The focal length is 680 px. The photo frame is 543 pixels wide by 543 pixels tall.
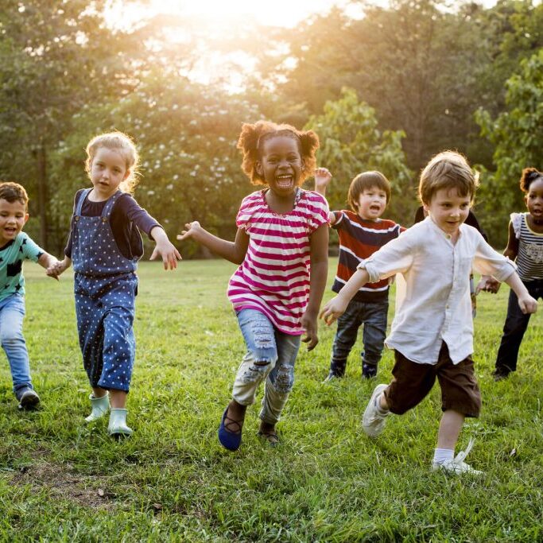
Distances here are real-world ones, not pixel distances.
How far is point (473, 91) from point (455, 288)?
30916 mm

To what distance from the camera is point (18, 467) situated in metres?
3.42

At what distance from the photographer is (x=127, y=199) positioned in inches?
161

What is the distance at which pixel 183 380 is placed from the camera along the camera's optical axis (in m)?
5.21

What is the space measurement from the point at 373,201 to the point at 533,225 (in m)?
1.25

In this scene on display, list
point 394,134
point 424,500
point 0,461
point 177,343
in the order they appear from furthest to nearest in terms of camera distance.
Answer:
point 394,134 → point 177,343 → point 0,461 → point 424,500

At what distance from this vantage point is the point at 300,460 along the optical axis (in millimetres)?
3438

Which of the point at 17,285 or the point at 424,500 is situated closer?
the point at 424,500

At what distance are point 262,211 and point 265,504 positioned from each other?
5.02ft

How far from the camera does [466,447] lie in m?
3.63

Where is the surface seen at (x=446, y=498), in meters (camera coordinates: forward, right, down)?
(2.94, 0.75, 0.98)

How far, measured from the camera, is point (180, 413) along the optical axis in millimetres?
4277

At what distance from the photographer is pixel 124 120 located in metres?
24.7

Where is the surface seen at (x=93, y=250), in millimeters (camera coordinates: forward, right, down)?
(4066, -1063, -123)

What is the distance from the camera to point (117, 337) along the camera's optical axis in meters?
3.96

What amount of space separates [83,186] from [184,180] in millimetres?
5436

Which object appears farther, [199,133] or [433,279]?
[199,133]

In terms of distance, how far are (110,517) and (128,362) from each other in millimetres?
1315

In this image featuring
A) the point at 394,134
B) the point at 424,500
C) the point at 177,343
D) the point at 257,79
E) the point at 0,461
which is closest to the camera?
the point at 424,500

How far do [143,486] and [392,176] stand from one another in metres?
21.8

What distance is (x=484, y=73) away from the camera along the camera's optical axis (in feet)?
105

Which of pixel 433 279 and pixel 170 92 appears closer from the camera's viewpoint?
pixel 433 279

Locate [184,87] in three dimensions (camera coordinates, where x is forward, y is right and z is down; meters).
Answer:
(24.48, -3.11, -6.63)
